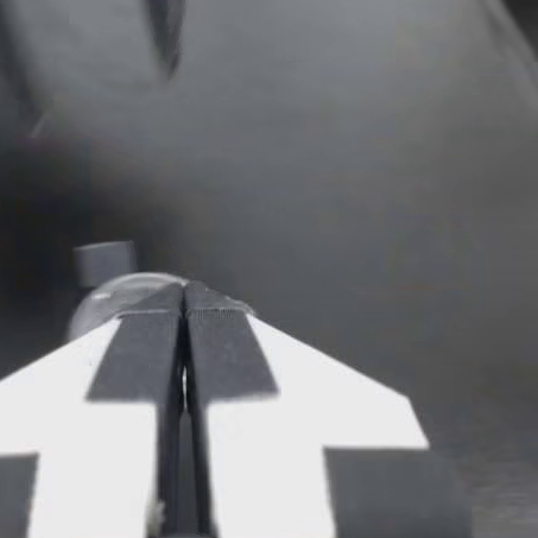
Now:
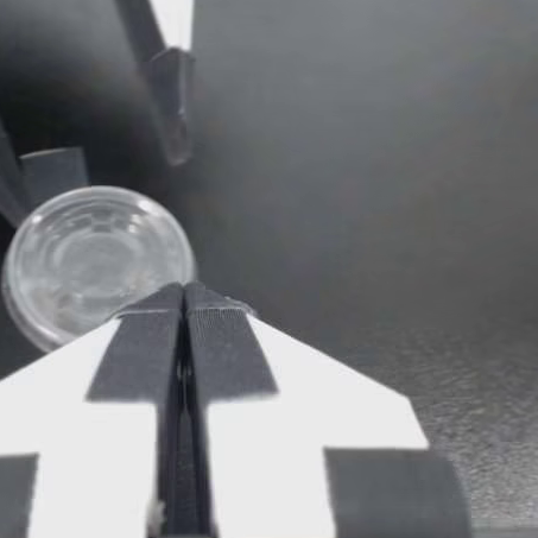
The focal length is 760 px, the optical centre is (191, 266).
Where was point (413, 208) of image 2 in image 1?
[402, 293]
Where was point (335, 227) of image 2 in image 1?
[338, 308]
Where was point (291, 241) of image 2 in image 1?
[303, 319]
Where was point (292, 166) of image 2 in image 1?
[303, 259]
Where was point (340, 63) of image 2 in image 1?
[341, 176]
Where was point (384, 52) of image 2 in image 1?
[377, 167]
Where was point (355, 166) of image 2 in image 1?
[354, 259]
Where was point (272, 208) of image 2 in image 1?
[287, 292]
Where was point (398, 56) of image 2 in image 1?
[388, 170]
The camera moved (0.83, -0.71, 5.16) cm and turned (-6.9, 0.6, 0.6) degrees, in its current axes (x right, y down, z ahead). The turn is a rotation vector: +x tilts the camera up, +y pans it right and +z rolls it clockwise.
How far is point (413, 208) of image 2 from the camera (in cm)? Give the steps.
Match in image 1: (402, 293)
Lens distortion: small
Corrected for the turn = (402, 293) rotated by (6.9, -0.6, -0.6) degrees = (394, 199)
Parallax in x = 394 − 413 = -19 px
Pixels from centre = 394 − 191 = 203 px
Depth = (focal length × move right − pixels from centre × move ahead) / parallax = (760 × 0.83 − 203 × 5.16) / (-19) = (630.8 − 1047.48) / (-19) = -416.68 / (-19) = 21.9 cm
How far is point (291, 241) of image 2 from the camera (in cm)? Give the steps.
Match in image 1: (303, 319)
Lens distortion: small
Corrected for the turn = (303, 319) rotated by (6.9, -0.6, -0.6) degrees = (295, 226)
Parallax in y = 226 − 241 = -15 px
Pixels from centre = 226 − 266 = -40 px
Depth = (focal length × move down − pixels from centre × move ahead) / parallax = (760 × (-0.71) − (-40) × 5.16) / (-15) = (-539.6 − (-206.4)) / (-15) = -333.2 / (-15) = 22.2 cm
